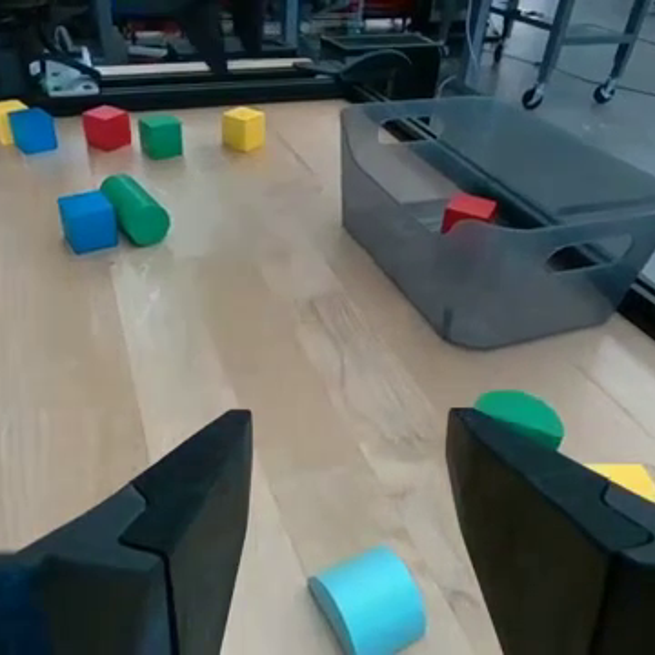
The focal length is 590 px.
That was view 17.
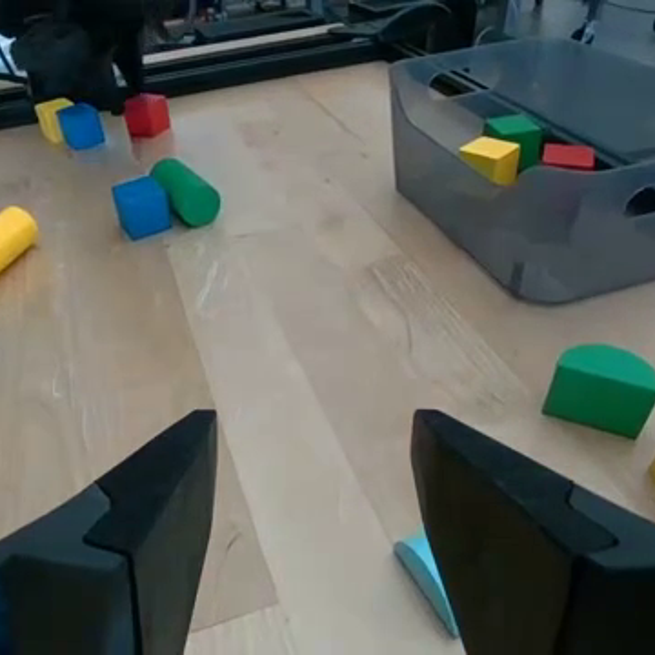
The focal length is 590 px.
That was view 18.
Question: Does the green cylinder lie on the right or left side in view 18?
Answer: Left

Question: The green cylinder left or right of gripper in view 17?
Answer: Left

